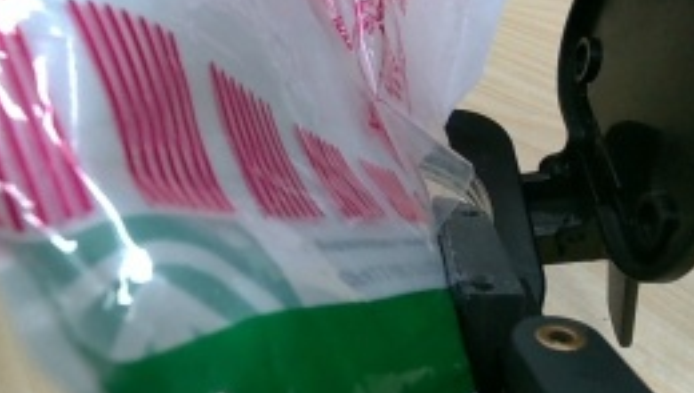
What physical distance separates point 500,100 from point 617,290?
14.8 centimetres

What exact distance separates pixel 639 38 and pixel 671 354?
119 mm

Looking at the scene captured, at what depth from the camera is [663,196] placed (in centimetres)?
9.6

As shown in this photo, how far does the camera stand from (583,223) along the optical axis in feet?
0.392

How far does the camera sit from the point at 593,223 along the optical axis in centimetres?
11.7

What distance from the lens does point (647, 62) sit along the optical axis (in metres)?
0.105

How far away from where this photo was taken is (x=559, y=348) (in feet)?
0.220

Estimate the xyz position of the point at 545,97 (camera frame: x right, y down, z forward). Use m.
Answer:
(0.097, -0.048, 0.278)

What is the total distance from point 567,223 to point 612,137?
20mm

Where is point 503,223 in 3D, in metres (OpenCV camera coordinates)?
(0.034, 0.006, 0.126)

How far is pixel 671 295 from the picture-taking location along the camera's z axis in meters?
0.195

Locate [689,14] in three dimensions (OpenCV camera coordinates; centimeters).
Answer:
(5.6, -3.0, 9.2)

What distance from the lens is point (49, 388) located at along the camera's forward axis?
216mm

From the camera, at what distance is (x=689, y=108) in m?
0.090

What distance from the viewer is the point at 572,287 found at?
0.670 ft

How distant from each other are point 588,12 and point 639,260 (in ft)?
0.204
